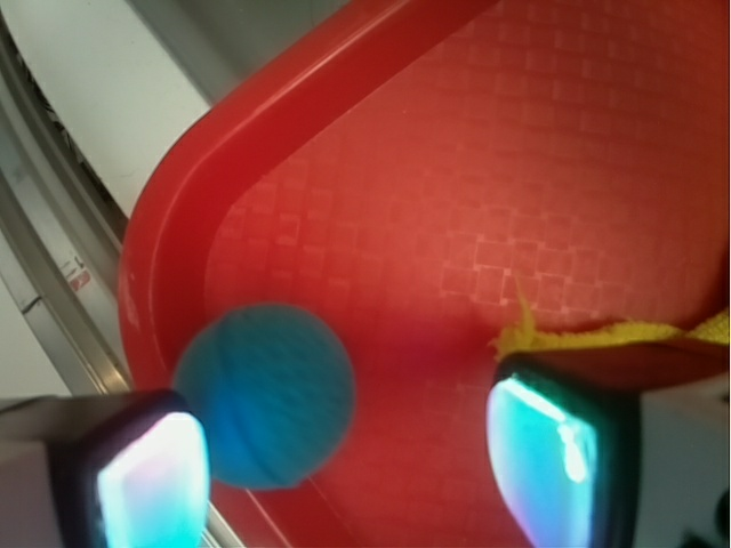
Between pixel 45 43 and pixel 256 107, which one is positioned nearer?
pixel 256 107

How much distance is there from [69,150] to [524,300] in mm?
144

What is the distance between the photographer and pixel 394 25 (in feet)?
0.297

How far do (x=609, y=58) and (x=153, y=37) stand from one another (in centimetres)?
13.8

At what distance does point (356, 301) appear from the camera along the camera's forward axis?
0.101 metres

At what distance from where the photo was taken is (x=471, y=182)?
9.9cm

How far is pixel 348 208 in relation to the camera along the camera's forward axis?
102mm

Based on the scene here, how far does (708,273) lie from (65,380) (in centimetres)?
17.8

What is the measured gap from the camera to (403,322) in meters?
0.099

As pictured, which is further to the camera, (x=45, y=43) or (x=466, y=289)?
(x=45, y=43)

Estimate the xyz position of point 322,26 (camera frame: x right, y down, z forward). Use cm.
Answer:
(-0.6, -6.2, 9.0)

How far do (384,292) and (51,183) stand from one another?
10.4 cm

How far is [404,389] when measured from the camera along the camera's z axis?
9.9 centimetres

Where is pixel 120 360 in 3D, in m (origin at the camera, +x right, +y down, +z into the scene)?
(-0.062, 0.022, 0.100)

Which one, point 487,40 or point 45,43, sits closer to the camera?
point 487,40

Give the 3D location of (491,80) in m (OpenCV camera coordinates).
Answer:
(0.039, -0.054, 0.099)

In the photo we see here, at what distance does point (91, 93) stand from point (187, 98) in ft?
0.116

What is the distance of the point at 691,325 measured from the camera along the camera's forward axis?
0.300 feet

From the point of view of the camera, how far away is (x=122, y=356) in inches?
3.94

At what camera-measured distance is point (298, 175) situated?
104mm
